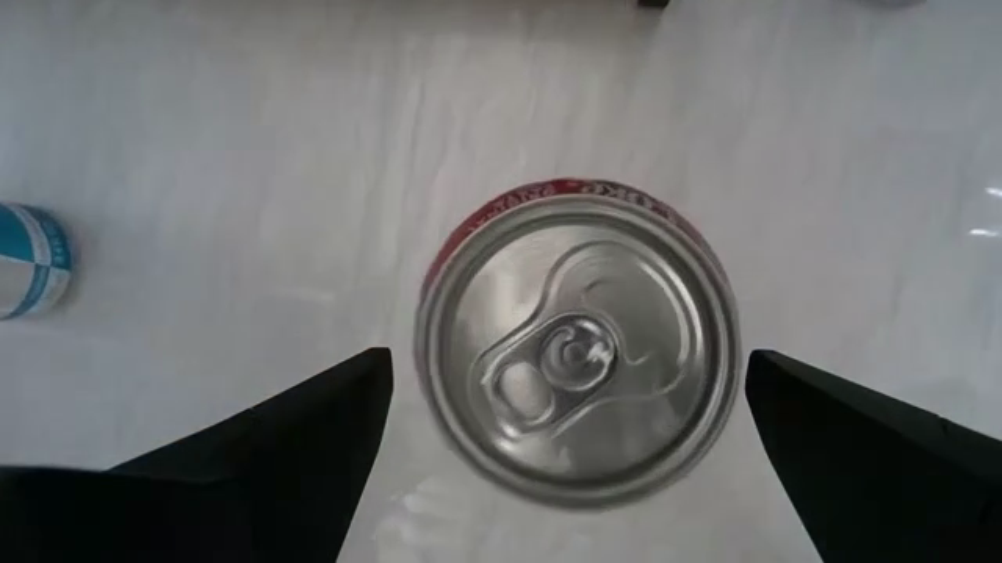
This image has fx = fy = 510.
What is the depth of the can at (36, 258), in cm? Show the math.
Real size ≈ 4.6 cm
Edge pixels: (36, 208), (36, 313)
Size in the image = 313 - 208 = 105 px
Distance = focal length × real size / size in the image = 510 × 4.6 / 105 = 22.3 cm
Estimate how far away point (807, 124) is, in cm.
19.9
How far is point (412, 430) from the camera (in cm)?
21.7
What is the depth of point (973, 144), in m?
0.194
